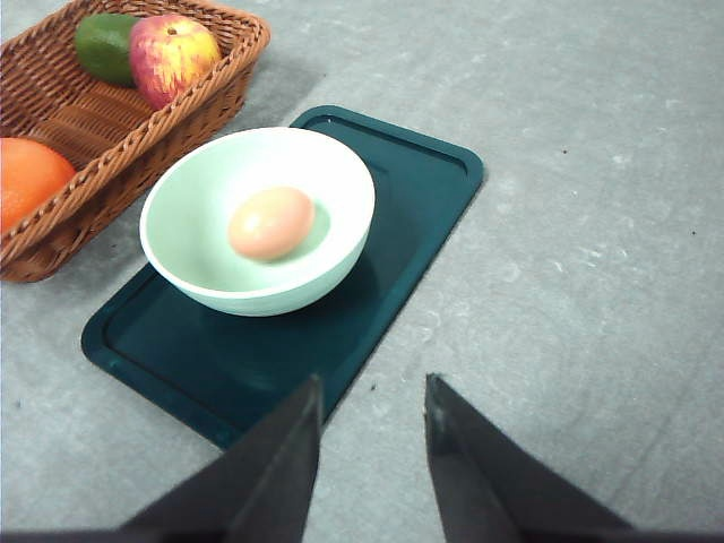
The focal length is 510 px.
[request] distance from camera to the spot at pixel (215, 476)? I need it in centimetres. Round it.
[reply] 8
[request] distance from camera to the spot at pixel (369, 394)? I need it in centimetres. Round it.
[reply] 29
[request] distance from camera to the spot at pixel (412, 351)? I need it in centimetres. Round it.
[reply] 30
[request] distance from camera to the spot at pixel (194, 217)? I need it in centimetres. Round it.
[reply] 33
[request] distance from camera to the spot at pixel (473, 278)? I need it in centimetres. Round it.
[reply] 33
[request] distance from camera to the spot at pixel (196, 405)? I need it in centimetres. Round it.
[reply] 28
